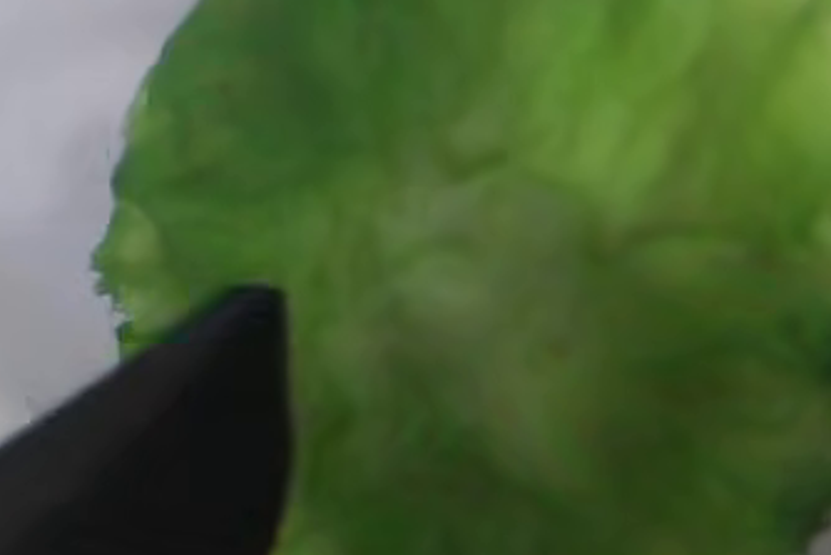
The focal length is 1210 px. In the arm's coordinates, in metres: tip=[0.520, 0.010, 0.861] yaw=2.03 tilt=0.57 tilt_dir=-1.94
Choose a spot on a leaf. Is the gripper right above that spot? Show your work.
Leaf: pixel (516, 197)
Going straight down, the gripper lands at: (664, 324)
Offset right in the picture ≈ -0.020 m
Offset up in the picture ≈ 0.014 m
Picture right, in the arm's axes = (cos(yaw), sin(yaw)) = (cos(2.03), sin(2.03)) = (-0.443, 0.896)
Picture up, in the arm's axes = (-sin(yaw), cos(yaw)) = (-0.896, -0.443)
Move = offset right * picture right + offset up * picture up = -0.020 * (-0.443, 0.896) + 0.014 * (-0.896, -0.443) = (-0.004, -0.024) m
New position = tip + move = (0.520, 0.010) + (-0.004, -0.024) = (0.516, -0.014) m
Length of the move = sqrt((-0.004)^2 + (-0.024)^2) = 0.024 m
Lined up (within 0.02 m)? 0.024 >= 0.02, so no
